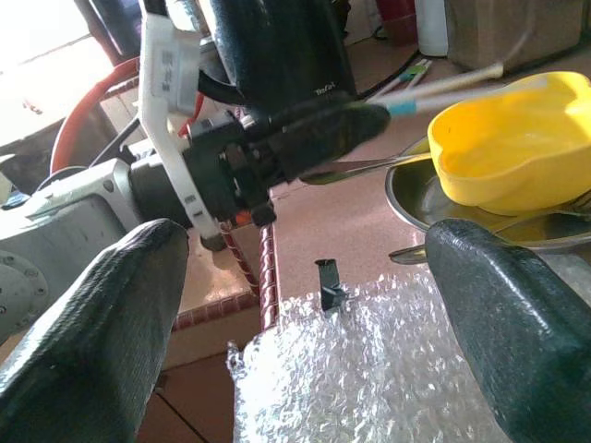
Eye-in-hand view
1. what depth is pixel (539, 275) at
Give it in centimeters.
6.4
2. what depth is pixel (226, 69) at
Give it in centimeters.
47.2
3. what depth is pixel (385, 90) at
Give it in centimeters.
50.2
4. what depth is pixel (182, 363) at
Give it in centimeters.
51.9
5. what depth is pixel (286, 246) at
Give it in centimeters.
32.4
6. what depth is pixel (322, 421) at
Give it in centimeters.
17.4
